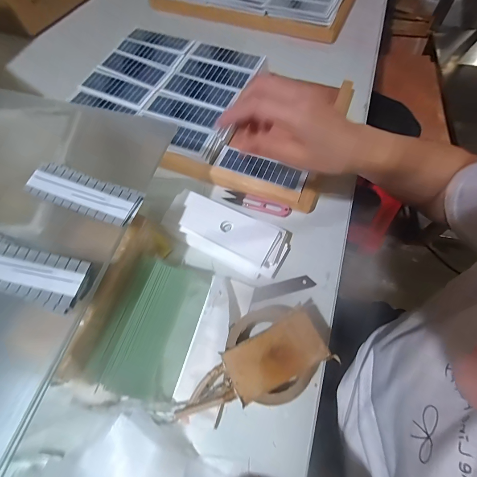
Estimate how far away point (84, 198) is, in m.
0.282
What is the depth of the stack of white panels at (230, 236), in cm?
36.0
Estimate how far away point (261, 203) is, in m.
0.401
